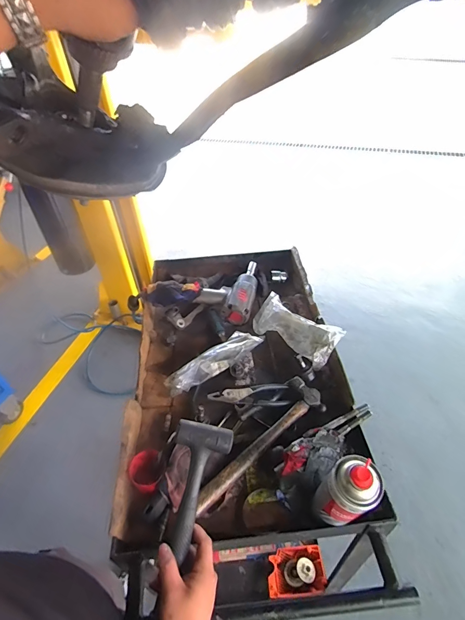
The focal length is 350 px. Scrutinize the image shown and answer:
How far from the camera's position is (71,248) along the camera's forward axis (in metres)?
1.571

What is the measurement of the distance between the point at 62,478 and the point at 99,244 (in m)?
1.205

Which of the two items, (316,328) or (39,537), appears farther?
(39,537)

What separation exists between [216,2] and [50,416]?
5.860 ft

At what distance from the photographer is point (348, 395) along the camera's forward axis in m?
0.709

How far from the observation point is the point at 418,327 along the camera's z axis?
1.899 m

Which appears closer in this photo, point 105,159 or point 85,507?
point 105,159

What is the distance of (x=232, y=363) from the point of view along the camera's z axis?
0.814 metres

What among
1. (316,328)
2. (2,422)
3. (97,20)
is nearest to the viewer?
(97,20)

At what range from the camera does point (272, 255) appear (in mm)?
1103

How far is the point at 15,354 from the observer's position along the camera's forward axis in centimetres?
190.4

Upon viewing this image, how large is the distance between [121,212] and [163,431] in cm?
153.3

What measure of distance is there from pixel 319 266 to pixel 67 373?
1645 mm

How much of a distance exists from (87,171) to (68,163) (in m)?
0.021

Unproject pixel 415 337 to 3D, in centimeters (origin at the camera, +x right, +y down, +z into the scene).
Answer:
(97.6, 14.8, 183.9)

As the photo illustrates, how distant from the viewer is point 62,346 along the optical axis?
192.4 centimetres

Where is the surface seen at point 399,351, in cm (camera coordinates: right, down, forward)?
(87.1, 21.9, 180.5)

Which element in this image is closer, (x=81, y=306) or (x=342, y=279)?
(x=81, y=306)

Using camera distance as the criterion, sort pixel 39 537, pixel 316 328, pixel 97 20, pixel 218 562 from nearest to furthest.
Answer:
pixel 97 20 < pixel 316 328 < pixel 218 562 < pixel 39 537

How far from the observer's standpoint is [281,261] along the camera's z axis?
42.70 inches

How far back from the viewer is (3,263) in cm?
248.2

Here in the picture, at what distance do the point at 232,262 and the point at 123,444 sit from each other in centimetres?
64.1

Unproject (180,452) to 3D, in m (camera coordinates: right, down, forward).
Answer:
(-0.096, 0.263, 0.636)
